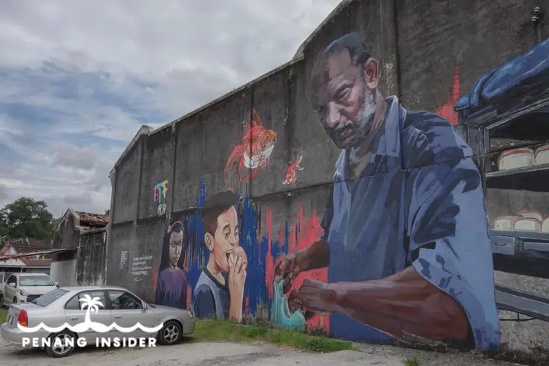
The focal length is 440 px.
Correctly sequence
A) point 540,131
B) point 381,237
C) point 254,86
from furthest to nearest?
point 254,86 > point 381,237 > point 540,131

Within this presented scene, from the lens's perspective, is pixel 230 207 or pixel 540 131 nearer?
pixel 540 131

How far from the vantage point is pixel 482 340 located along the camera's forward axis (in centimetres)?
752

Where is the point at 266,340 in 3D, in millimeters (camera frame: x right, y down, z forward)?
(-189, 3756, 10508)

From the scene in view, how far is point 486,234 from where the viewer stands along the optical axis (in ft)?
25.1

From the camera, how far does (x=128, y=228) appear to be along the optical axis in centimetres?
1889

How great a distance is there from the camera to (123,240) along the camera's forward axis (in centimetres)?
1912

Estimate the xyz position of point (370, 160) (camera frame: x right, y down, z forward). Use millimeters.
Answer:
(2145, -507, 9852)

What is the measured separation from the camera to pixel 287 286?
11.4 meters

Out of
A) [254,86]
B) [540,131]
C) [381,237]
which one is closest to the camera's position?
[540,131]

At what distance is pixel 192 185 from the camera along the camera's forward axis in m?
15.8

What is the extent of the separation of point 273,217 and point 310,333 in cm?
325

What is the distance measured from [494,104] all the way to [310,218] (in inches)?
194

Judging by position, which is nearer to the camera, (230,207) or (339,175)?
(339,175)

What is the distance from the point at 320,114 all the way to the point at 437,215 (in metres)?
4.17

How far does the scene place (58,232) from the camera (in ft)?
85.7

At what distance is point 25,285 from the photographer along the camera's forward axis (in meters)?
17.4

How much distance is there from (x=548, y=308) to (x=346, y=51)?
6935mm

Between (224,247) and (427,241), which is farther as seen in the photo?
(224,247)

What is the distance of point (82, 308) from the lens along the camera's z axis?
8836 mm

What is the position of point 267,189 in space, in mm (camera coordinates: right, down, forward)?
(-206, 177, 12594)

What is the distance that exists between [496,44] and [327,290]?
243 inches

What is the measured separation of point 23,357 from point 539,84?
10.6 metres
